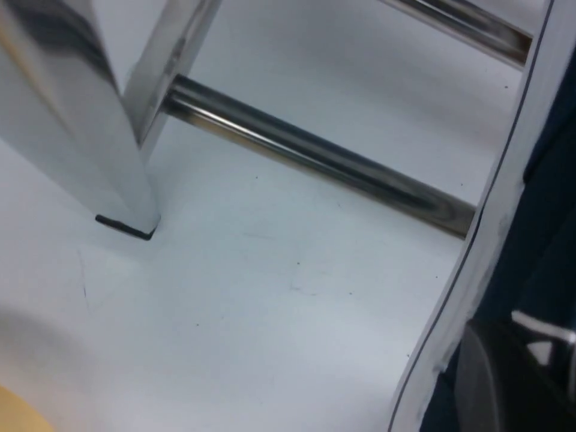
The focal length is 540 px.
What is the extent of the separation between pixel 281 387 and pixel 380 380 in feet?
0.132

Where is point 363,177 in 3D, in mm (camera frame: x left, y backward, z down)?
(-22, -159, -11)

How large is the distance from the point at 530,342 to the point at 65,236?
0.163 meters

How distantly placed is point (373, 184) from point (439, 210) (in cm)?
2.2

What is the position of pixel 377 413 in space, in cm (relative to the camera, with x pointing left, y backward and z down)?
(-3.6, -21.5, 7.9)

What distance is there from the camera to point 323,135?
0.225 metres

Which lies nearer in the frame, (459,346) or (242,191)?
(459,346)

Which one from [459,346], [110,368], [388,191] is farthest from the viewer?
[110,368]

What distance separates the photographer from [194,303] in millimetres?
207

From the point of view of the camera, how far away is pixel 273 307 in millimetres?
213

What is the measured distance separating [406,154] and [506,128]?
0.163 feet

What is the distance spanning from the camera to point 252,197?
0.710 feet

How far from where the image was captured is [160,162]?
0.211 metres

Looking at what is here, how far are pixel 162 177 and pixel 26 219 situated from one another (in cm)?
5.1

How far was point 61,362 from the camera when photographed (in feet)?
0.644

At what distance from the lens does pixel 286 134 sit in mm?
157

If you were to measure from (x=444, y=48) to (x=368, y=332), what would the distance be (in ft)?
0.424

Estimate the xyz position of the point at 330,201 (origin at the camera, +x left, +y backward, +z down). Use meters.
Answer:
(-0.018, -0.222, -0.006)

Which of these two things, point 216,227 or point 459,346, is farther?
point 216,227

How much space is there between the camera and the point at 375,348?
0.218 meters

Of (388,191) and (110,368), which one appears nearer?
(388,191)

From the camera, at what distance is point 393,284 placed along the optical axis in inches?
8.79

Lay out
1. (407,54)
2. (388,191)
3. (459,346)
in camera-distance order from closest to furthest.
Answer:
(459,346) → (388,191) → (407,54)
